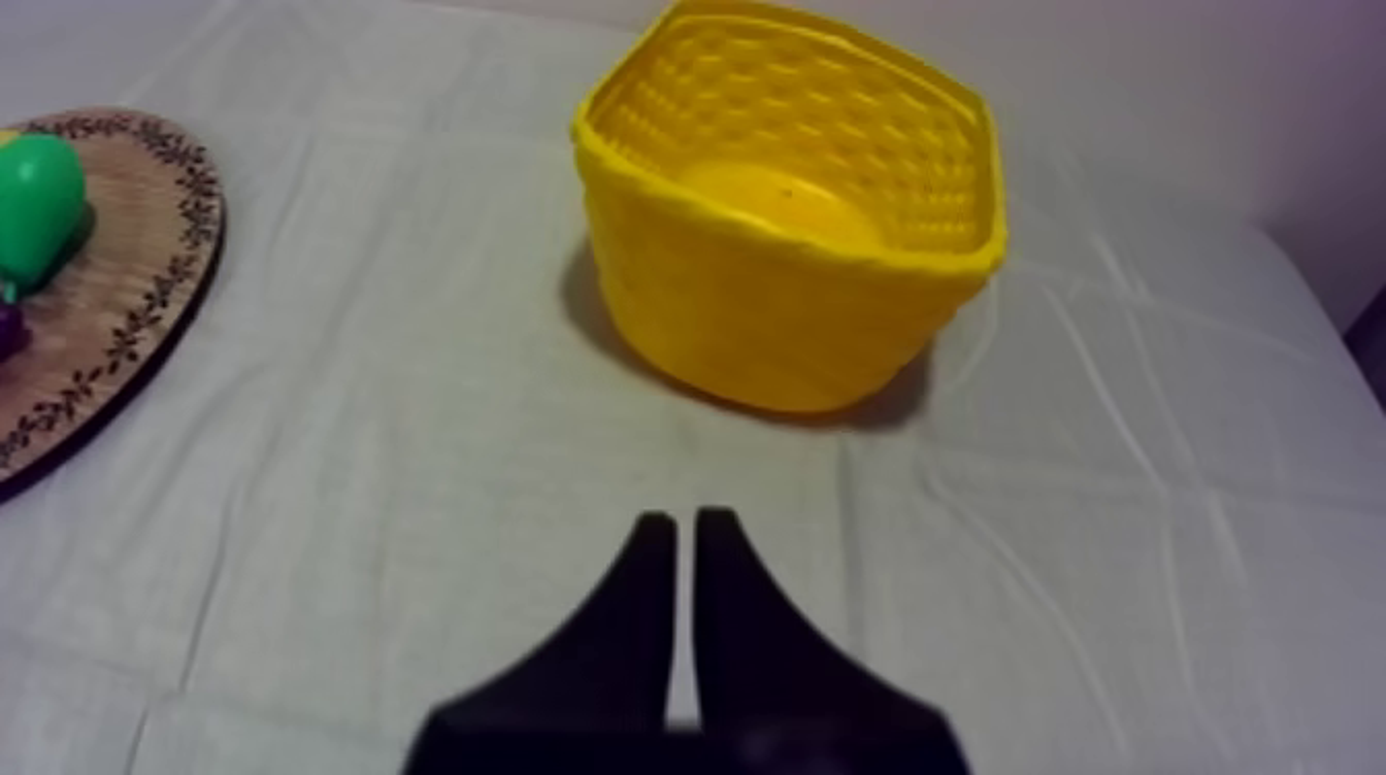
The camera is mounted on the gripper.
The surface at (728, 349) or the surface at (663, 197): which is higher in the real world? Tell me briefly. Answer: Of the surface at (728, 349) and the surface at (663, 197), the surface at (663, 197) is higher.
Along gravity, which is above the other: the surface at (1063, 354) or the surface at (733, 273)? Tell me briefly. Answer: The one that's higher is the surface at (733, 273).
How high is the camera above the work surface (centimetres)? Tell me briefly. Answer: The lens's height over the work surface is 26.1 cm.
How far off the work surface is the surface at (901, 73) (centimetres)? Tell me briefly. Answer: Measured up from the work surface, the surface at (901, 73) is at 9.4 cm.
